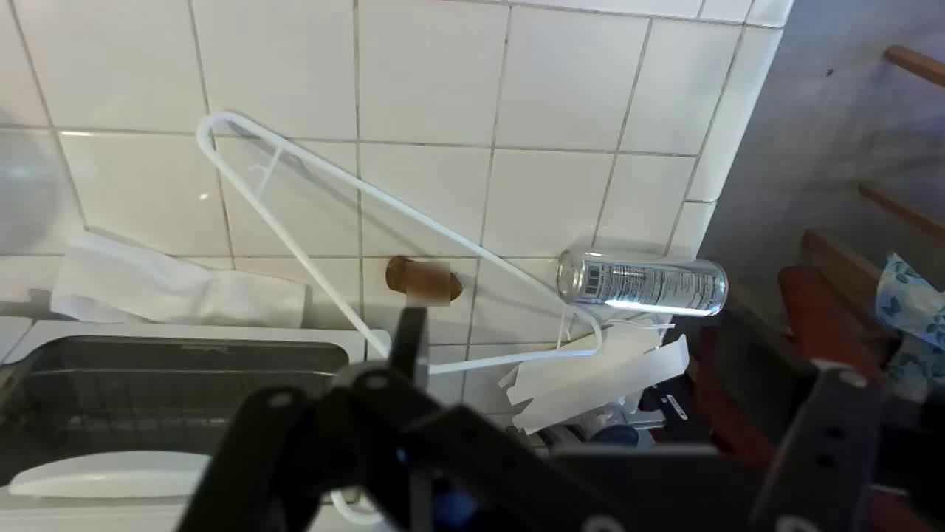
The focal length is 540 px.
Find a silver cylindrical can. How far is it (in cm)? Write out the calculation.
Location: (667, 285)
Endpoints: (556, 274), (727, 291)
Size in the image = √((727 - 556)² + (291 - 274)²) = 172 px
Actual size ≈ 17.1 cm
Distance = focal length · actual size / size in the image = 540 · 17.1 / 172 = 53.7 cm
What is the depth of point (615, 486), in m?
0.087
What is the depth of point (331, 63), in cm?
40.6
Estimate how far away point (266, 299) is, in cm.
50.6
